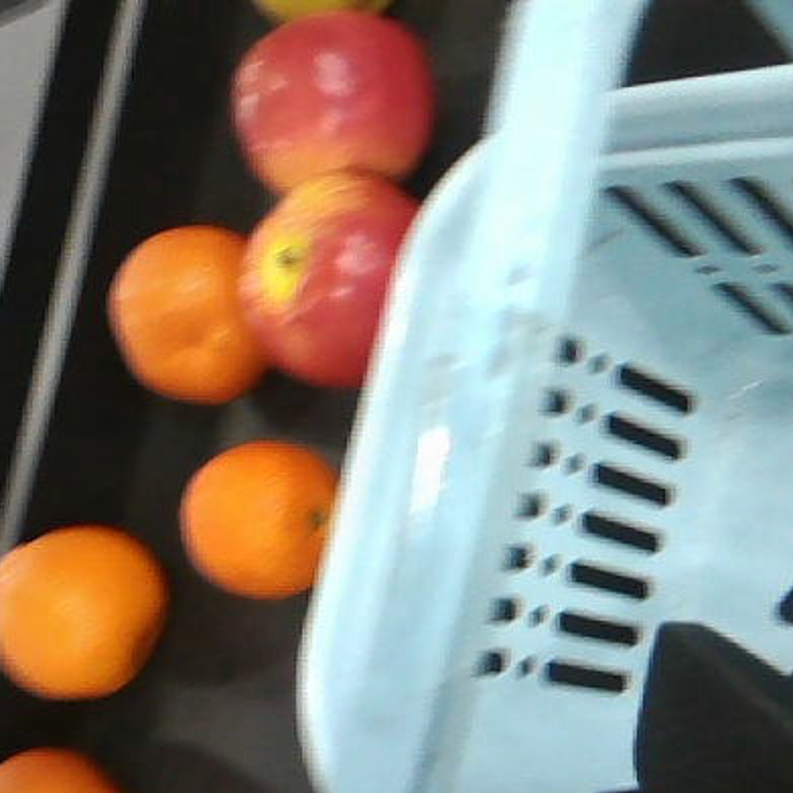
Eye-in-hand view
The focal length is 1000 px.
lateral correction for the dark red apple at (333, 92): right
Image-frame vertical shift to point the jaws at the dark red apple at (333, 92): up
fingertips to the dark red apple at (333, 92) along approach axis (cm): 36.7
